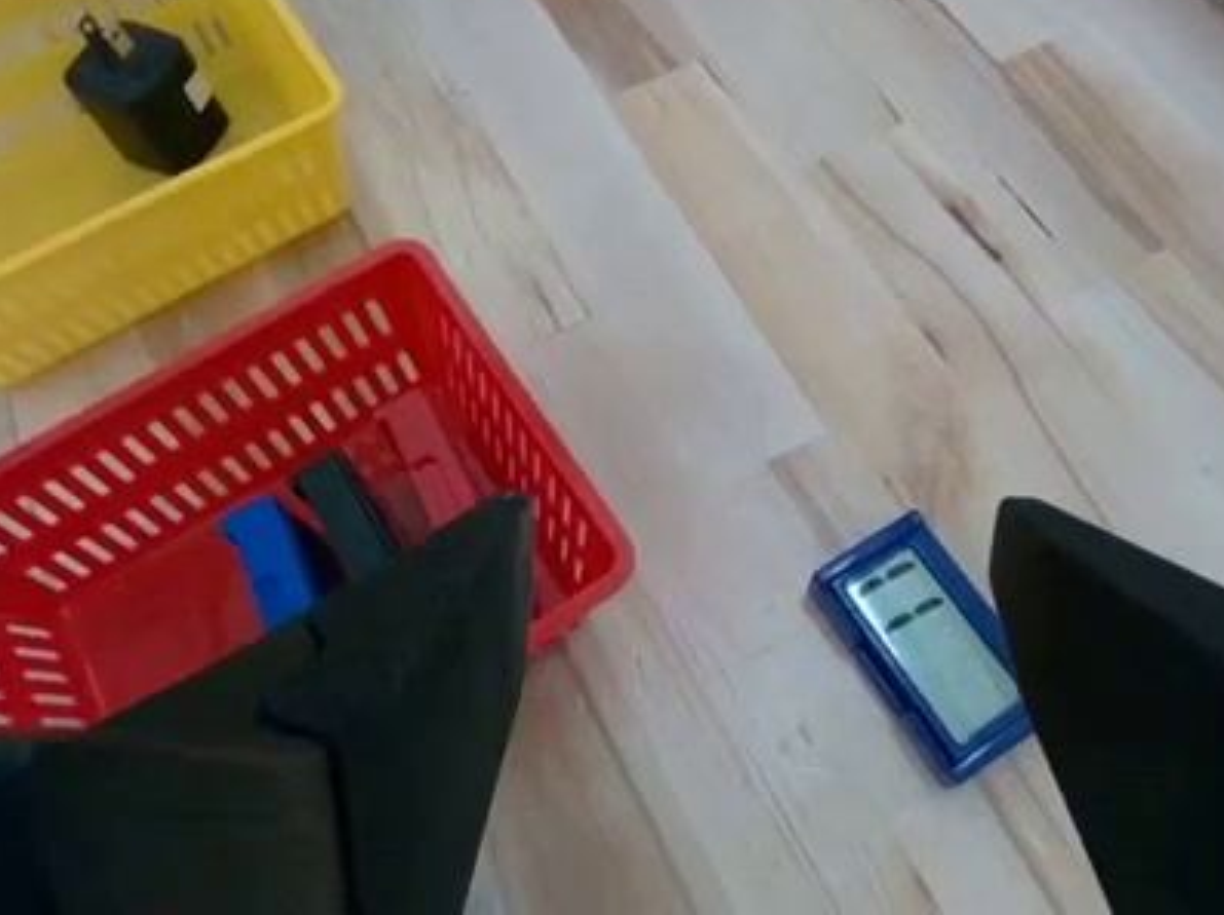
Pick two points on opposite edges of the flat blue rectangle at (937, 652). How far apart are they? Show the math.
Real size ≈ 6.2 cm
Edges: (860, 542), (1008, 751)
Size in the image = √((1008 - 860)² + (751 - 542)²) = 256 px
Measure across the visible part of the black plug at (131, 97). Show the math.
Real size ≈ 3.9 cm
Edges: (99, 125), (188, 49)
Size in the image = √((188 - 99)² + (125 - 49)²) = 117 px
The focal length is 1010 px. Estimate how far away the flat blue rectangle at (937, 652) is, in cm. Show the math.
Distance = focal length · real size / size in the image = 1010 · 6.2 / 256 = 24.5 cm
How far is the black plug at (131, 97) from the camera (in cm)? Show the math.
Distance = focal length · real size / size in the image = 1010 · 3.9 / 117 = 33.7 cm
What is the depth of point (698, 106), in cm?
36.0
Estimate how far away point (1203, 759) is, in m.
0.071
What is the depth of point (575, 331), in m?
0.319
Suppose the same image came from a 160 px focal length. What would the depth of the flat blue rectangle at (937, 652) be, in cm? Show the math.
Distance = focal length · real size / size in the image = 160 · 6.2 / 256 = 3.9 cm
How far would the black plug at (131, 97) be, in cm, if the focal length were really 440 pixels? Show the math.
Distance = focal length · real size / size in the image = 440 · 3.9 / 117 = 14.7 cm
